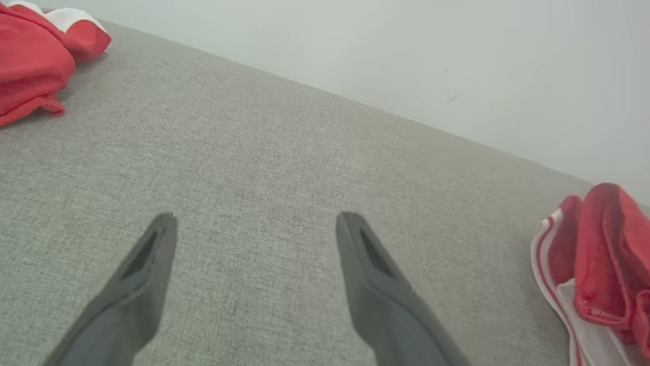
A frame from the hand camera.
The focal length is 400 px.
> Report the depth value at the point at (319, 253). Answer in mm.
~220 mm.
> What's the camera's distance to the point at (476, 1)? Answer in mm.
~581 mm.
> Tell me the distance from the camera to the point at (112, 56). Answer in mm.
~326 mm.
